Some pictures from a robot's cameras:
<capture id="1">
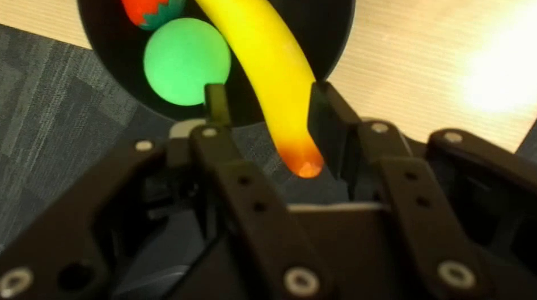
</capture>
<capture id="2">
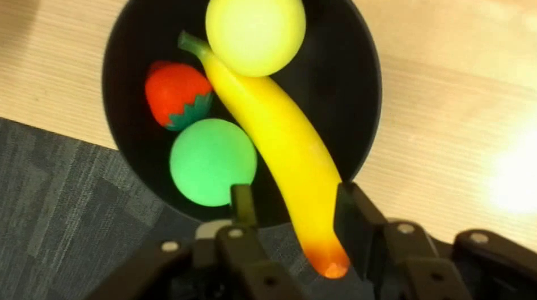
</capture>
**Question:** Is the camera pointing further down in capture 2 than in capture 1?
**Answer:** no

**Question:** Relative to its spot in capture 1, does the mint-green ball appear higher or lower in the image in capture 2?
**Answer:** lower

